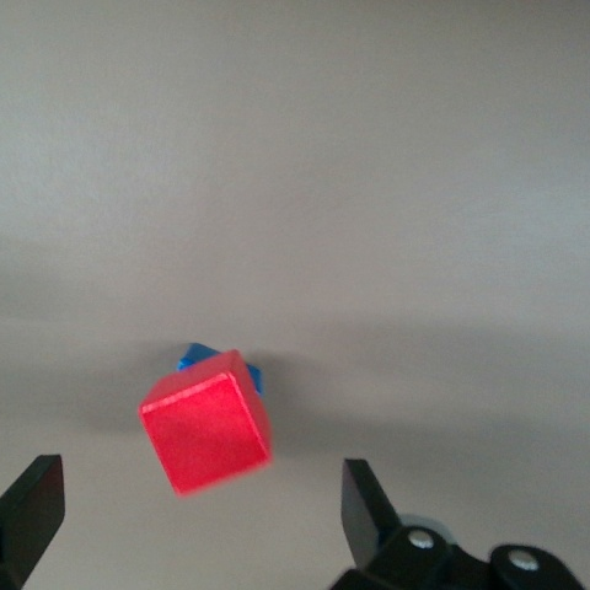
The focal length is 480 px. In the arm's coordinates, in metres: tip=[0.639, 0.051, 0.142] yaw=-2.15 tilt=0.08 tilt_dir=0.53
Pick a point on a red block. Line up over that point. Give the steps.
Red block: pixel (207, 434)
Where the gripper would land: (221, 421)
Gap right in the picture ≈ -0.006 m
Gap up in the picture ≈ -0.007 m
Picture right, in the arm's axes = (cos(yaw), sin(yaw)) = (cos(-2.15), sin(-2.15)) = (-0.547, -0.837)
Picture up, in the arm's axes = (-sin(yaw), cos(yaw)) = (0.837, -0.547)
Move = gap right × picture right + gap up × picture up = -0.006 × (-0.547, -0.837) + (-0.007) × (0.837, -0.547) = (-0.003, 0.009) m
New position = tip + move = (0.639, 0.051) + (-0.003, 0.009) = (0.636, 0.060) m
Distance to move = √((-0.003)² + 0.009²) = 0.009 m
Already lined up (within 0.02 m)? 0.009 < 0.02, so yes
